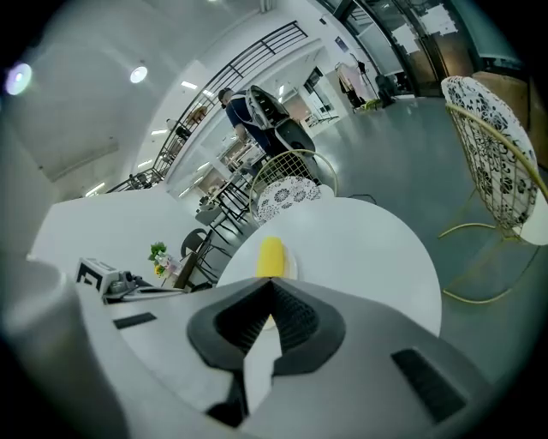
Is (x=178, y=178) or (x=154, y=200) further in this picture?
(x=178, y=178)

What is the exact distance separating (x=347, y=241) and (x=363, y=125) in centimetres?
323.6

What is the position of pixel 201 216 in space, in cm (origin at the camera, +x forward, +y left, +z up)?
(196.3, 115.9, -0.7)

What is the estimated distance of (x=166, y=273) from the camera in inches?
38.91

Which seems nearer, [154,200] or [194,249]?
[194,249]

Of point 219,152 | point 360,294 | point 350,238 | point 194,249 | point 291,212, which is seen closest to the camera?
point 360,294

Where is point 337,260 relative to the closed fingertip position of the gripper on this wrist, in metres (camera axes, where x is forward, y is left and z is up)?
(0.097, -0.120, -0.023)

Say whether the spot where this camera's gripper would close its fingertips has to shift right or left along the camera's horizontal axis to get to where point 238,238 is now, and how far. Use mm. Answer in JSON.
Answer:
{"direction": "left", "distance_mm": 642}

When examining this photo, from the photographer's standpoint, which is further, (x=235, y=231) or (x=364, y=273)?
(x=235, y=231)

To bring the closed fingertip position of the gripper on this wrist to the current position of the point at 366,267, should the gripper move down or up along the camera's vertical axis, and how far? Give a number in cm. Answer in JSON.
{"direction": "down", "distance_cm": 2.5}

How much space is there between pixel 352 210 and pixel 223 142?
495.0 centimetres

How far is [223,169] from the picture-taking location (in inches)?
173.24

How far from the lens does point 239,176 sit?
10.585 ft

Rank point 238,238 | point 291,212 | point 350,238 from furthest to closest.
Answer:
point 238,238
point 291,212
point 350,238

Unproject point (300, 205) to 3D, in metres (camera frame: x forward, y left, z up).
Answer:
(0.377, -0.082, 0.032)

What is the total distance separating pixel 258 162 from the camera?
1893mm

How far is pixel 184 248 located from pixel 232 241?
0.91m

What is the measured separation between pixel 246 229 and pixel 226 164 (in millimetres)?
3167

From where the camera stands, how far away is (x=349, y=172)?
1543 mm

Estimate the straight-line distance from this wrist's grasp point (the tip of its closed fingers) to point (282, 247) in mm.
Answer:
157

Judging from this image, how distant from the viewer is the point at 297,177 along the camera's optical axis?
0.79 metres

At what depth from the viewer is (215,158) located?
421.4 cm

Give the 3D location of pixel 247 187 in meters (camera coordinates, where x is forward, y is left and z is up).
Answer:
(3.804, 0.741, 0.867)

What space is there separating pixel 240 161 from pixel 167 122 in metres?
3.34

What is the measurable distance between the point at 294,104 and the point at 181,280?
6314mm

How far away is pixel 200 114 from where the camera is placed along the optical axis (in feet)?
11.64

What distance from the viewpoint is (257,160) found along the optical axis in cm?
186.0
